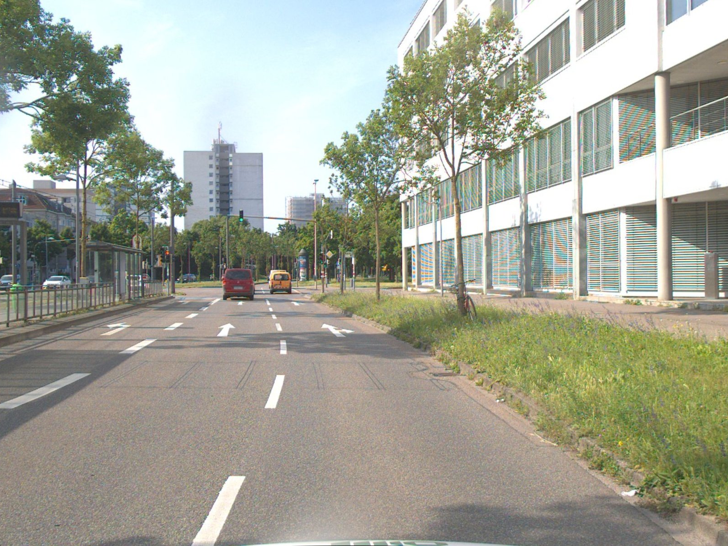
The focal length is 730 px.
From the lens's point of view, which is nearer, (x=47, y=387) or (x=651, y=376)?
(x=651, y=376)

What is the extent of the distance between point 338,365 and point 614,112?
15.7 meters

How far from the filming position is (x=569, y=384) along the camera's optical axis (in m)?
7.45

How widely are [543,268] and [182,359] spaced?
20564mm

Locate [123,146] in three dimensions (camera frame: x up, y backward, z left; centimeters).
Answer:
(463, -2796, 920)

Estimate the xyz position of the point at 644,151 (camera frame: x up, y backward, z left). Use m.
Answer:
(4.04, -25.79, -9.77)

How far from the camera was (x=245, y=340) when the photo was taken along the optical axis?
686 inches

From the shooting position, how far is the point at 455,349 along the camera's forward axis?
13.3m

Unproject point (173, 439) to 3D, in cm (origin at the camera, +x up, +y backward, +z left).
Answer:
(-149, -690, 180)

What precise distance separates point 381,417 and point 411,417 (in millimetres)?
328

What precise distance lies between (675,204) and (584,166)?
164 inches

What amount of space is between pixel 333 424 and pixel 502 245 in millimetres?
29139

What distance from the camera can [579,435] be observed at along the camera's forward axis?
272 inches

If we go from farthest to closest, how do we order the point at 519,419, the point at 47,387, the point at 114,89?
the point at 114,89
the point at 47,387
the point at 519,419

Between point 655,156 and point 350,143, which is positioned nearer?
point 655,156

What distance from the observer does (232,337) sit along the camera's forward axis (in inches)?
709

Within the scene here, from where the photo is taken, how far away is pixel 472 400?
9.33 meters

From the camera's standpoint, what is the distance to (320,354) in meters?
14.6

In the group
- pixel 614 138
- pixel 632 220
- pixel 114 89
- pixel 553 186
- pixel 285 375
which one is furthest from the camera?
pixel 553 186

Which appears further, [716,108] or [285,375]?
[716,108]

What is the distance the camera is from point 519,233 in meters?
33.6

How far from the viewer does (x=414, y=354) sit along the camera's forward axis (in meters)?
14.8

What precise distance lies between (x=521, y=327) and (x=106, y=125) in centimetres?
1129
